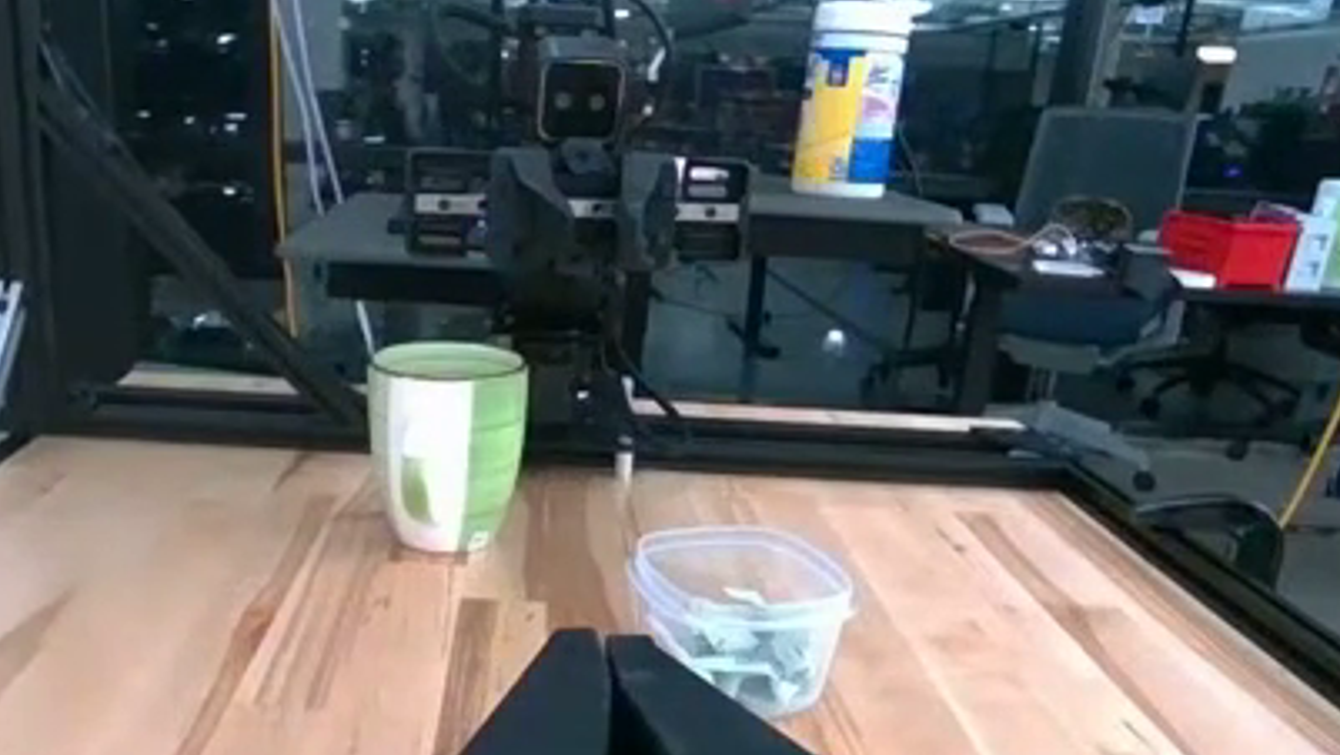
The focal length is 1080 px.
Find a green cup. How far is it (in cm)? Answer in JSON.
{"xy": [446, 385], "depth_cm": 55.4}
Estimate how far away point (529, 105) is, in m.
0.617
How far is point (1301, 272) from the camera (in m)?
2.297
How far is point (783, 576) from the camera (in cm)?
49.4
